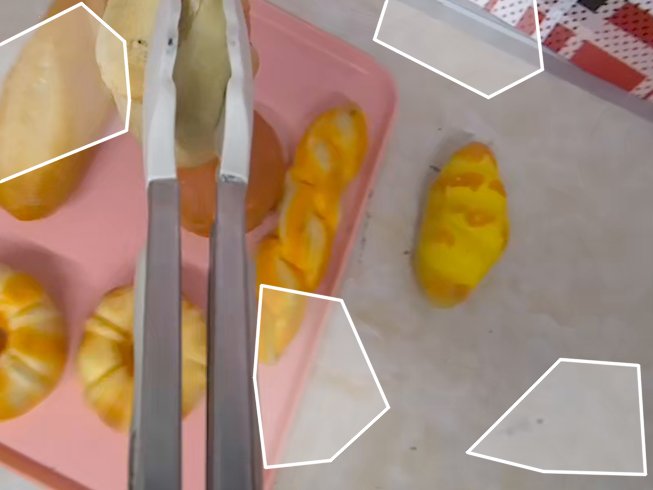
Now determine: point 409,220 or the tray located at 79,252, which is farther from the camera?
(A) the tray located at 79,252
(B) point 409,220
(B) point 409,220
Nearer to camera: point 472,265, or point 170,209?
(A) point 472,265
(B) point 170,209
(B) point 170,209
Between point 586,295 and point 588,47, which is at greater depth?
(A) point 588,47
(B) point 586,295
(A) point 588,47
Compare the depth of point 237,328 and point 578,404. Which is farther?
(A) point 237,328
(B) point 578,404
(B) point 578,404
